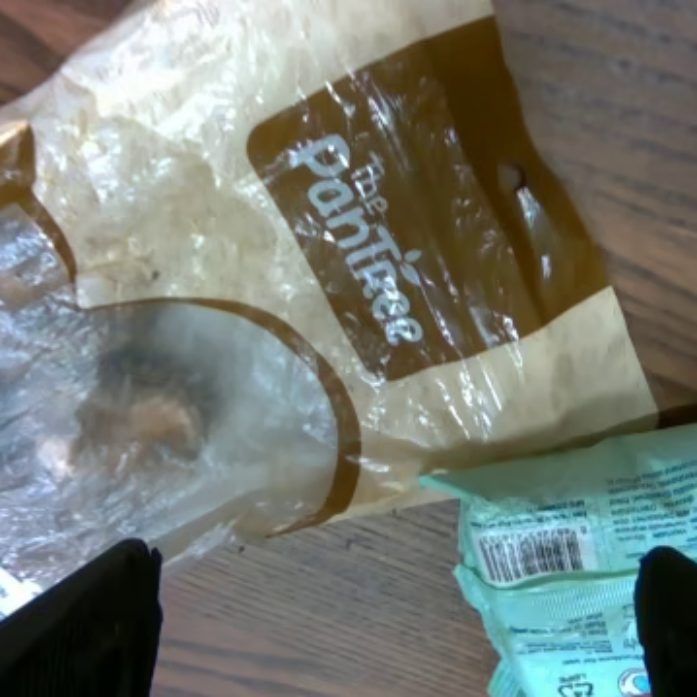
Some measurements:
Based on the photo, the length of the white barcode label located at [521, 554] is estimated at 28 millimetres.
The white barcode label located at [521, 554] is at a depth of 155 millimetres.
